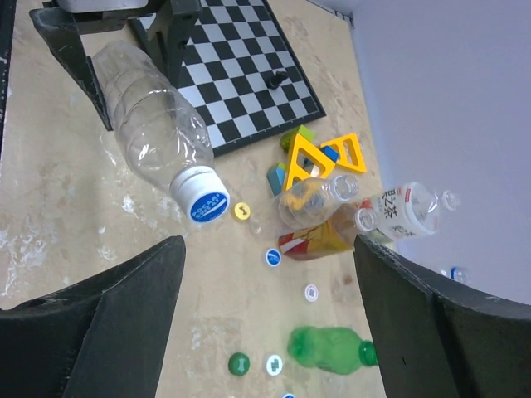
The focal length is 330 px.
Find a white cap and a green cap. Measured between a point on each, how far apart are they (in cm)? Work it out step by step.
White cap: at (200, 192), depth ≈ 19.3 cm
Green cap: at (238, 362), depth ≈ 45.5 cm
Difference across the image ≈ 22.9 cm
Depth difference = 45.5 - 19.3 = 26.2 cm
Straight-line distance = √(difference across the image² + depth difference²) = √(22.9² + 26.2²) = 34.8 cm
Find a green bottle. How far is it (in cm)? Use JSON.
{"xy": [334, 350], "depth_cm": 43.9}
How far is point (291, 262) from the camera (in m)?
0.56
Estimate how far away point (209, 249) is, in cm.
49.0
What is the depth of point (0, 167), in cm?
37.4
